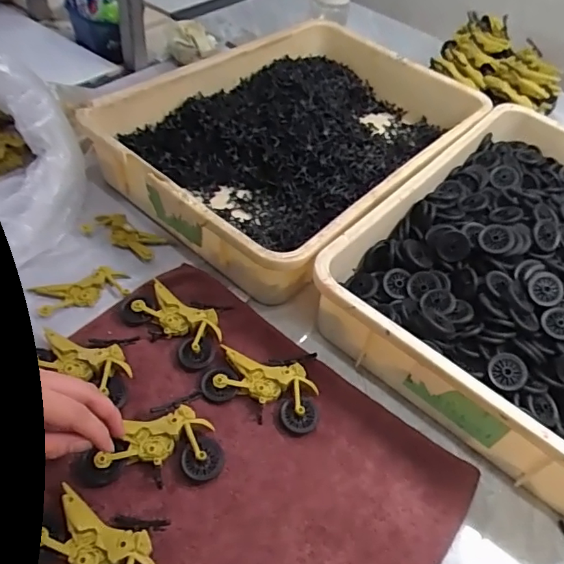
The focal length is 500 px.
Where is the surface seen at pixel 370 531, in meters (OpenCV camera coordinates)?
(0.075, 0.214, 0.431)

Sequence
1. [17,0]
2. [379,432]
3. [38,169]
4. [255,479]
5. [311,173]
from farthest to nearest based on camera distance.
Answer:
[17,0], [311,173], [38,169], [379,432], [255,479]

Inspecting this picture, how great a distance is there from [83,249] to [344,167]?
353mm

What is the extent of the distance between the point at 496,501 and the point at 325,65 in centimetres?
70.3

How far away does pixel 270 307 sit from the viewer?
22.88 inches

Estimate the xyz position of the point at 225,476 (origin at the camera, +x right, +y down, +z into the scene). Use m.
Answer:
(-0.050, 0.173, 0.446)

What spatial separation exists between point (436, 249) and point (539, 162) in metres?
0.291

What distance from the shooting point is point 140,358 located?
0.512 meters

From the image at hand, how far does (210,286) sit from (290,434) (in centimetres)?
19.5

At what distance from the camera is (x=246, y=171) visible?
691 mm

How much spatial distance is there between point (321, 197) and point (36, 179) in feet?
1.131

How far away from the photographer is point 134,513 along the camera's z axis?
1.372 ft

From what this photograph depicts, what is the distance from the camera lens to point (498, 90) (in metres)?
0.832

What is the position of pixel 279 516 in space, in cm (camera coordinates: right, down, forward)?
(-0.2, 20.0, 42.8)

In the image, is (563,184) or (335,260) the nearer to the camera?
(335,260)

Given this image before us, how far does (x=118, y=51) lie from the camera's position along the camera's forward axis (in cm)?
89.7

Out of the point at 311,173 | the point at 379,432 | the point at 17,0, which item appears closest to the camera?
the point at 379,432

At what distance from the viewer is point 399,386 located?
1.702 ft

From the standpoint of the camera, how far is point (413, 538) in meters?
0.430

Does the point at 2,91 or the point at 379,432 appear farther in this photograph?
the point at 2,91

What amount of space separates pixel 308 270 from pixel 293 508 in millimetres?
248

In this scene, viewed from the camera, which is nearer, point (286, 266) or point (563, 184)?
point (286, 266)

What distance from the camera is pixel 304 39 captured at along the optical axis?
2.753 feet
